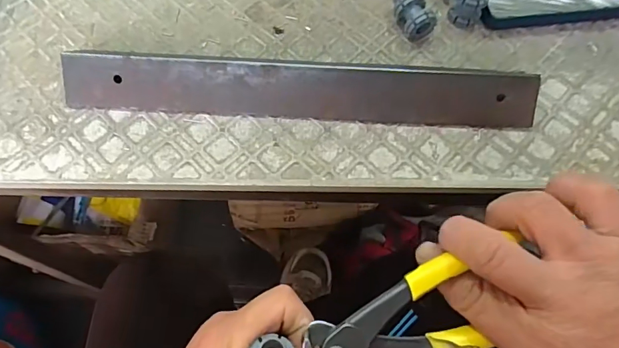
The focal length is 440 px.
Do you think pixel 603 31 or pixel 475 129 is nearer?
pixel 475 129

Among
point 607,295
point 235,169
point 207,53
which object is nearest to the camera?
point 607,295

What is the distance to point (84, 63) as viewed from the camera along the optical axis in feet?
0.94

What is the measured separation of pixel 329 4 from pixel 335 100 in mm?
98

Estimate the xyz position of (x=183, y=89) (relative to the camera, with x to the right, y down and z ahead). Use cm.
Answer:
(-8.5, -5.7, 29.3)

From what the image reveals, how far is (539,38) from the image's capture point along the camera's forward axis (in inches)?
13.33

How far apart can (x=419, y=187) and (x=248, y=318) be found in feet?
0.45

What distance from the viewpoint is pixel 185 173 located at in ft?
0.92

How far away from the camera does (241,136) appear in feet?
0.96

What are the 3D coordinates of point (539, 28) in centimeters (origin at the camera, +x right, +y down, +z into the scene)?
(17.8, -11.3, 34.2)

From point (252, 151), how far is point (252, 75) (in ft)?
0.17

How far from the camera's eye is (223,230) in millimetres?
1110

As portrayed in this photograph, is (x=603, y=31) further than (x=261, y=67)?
Yes

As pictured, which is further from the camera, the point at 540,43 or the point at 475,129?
the point at 540,43

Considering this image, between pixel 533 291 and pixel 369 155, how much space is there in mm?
131

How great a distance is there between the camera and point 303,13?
34.1 cm

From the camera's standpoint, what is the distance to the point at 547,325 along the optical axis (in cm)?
19.0

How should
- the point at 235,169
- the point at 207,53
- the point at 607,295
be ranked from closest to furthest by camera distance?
the point at 607,295 < the point at 235,169 < the point at 207,53

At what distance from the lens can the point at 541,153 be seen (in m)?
0.30

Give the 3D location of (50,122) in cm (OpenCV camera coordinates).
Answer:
(-17.7, -3.5, 29.1)

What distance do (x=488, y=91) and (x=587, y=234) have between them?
0.13 m

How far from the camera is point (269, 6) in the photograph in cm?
34.3

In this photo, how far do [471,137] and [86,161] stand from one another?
10.14 inches
